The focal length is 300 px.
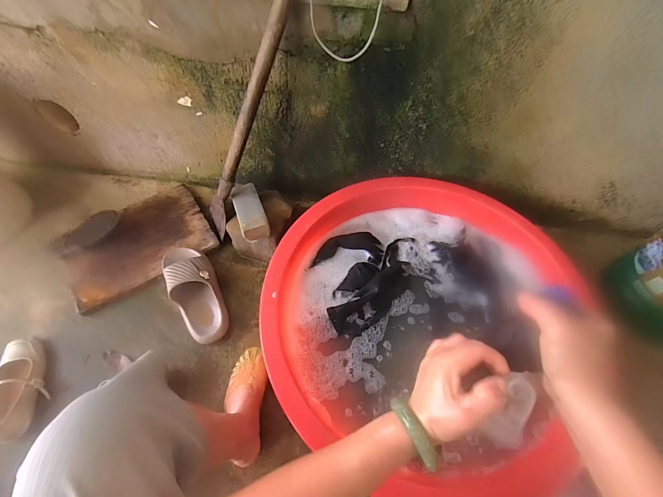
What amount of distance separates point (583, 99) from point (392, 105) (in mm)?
385

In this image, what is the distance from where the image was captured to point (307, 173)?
0.898 m

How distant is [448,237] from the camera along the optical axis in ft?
2.591

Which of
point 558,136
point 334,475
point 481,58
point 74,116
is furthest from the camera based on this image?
point 74,116

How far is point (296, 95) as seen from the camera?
2.291 feet

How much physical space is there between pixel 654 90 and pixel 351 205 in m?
0.635

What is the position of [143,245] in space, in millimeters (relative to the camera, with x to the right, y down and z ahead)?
(-523, -9, 841)

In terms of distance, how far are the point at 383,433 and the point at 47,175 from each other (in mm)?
1231

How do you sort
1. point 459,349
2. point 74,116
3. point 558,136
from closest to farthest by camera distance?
point 459,349 < point 558,136 < point 74,116

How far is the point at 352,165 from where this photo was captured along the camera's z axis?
845 mm

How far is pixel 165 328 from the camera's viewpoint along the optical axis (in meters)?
0.751

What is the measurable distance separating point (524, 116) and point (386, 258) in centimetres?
43.5

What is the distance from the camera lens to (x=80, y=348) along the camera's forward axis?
0.724 m

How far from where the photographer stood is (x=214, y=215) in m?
0.904

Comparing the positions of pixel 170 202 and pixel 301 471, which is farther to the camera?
pixel 170 202

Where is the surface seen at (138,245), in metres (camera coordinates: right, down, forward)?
(-0.538, -0.008, 0.841)

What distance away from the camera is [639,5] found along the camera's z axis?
0.491 meters

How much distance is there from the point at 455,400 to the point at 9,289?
1096 mm

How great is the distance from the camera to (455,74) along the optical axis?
24.22 inches

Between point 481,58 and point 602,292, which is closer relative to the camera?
point 481,58

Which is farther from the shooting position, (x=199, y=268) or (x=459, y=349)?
(x=199, y=268)

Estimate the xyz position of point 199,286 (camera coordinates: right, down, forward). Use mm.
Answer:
(-324, 92, 741)

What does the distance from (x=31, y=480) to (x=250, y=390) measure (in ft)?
1.320
